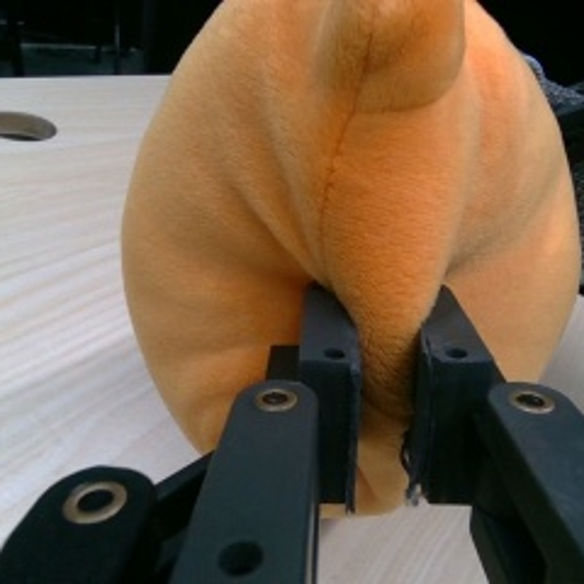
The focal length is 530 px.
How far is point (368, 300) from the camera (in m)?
0.085
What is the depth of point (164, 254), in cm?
9.8
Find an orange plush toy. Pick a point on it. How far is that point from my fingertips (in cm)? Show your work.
Where the fingertips would meet: at (373, 327), depth ≈ 11.4 cm
Orange plush toy: at (351, 166), depth ≈ 7.7 cm
Forward = object depth - fingertip depth = 7.7 - 11.4 = -3.7 cm
Right of the fingertips ≈ -0.6 cm
Down from the fingertips ≈ -2.6 cm
Distance = sqrt(forward^2 + right^2 + down^2) = sqrt((-3.7)^2 + (-0.6)^2 + (-2.6)^2) = 4.6 cm
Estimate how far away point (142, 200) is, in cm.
9.7
